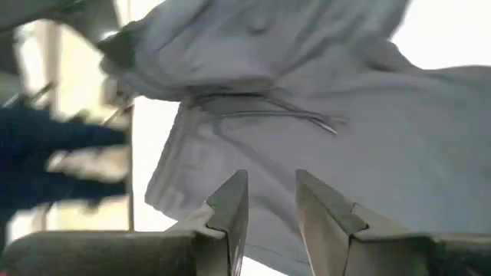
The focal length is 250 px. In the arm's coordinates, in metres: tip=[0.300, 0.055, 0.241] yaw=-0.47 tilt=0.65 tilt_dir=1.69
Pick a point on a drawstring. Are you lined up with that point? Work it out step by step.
Drawstring: at (268, 113)
Going straight down, the gripper lands at: (323, 181)
Gap right in the image ≈ -0.068 m
Gap up in the image ≈ 0.092 m
Image right, in the arm's axes = (cos(yaw), sin(yaw)) = (cos(-0.47), sin(-0.47)) = (0.892, -0.453)
Image up, in the arm's axes = (-sin(yaw), cos(yaw)) = (0.453, 0.892)
Move = gap right * image right + gap up * image up = -0.068 * (0.892, -0.453) + 0.092 * (0.453, 0.892) = (-0.019, 0.113) m
Goal = tip + move = (0.300, 0.055) + (-0.019, 0.113) = (0.281, 0.168) m
Distance to move = sqrt((-0.019)^2 + 0.113^2) = 0.115 m
Lined up (within 0.02 m)? 0.115 >= 0.02, so no
